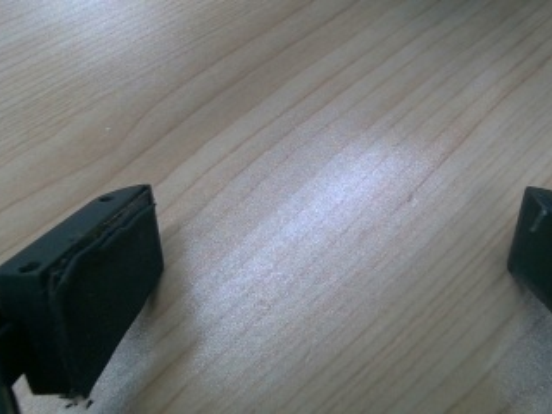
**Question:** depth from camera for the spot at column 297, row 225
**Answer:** approx. 10.3 centimetres

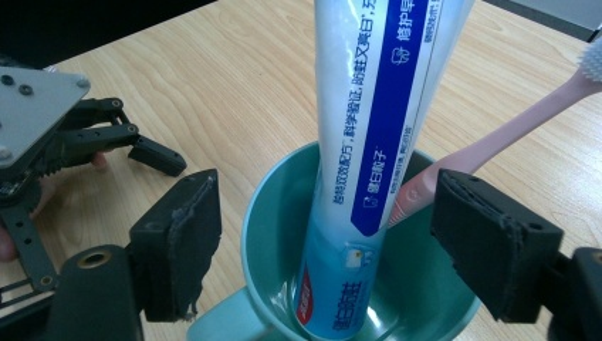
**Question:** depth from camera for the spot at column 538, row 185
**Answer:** approx. 22.8 centimetres

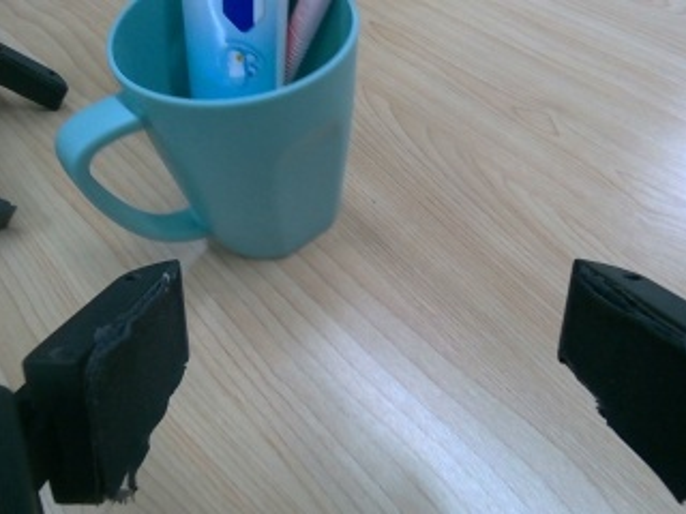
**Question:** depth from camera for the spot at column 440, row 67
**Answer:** approx. 30.4 centimetres

